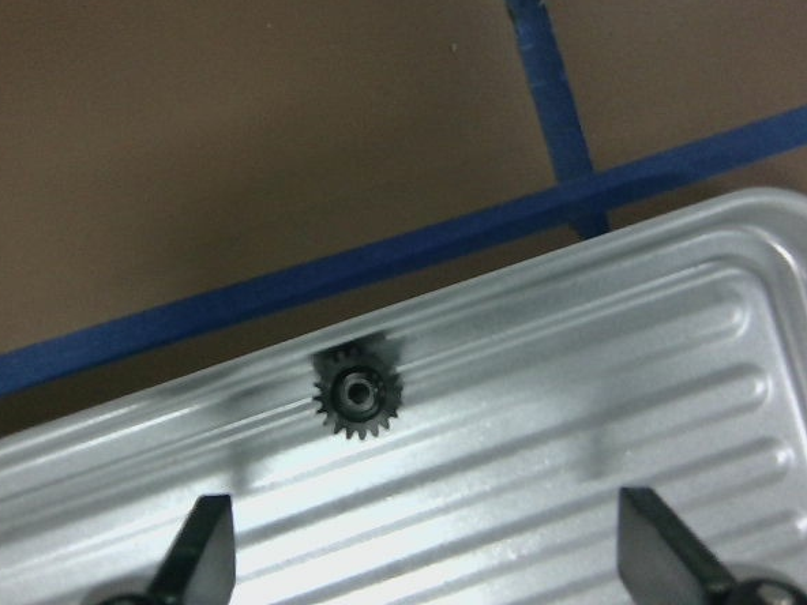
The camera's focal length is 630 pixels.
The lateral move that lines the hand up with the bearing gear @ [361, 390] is 1.5 centimetres left.
